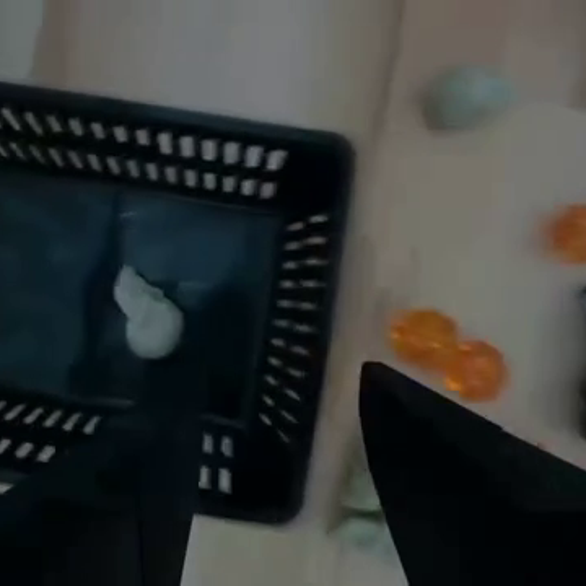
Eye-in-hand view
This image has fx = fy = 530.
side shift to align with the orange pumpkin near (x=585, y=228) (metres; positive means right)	0.121
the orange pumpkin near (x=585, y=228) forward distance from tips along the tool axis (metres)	0.097
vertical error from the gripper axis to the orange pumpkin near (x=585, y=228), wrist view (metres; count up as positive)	0.010
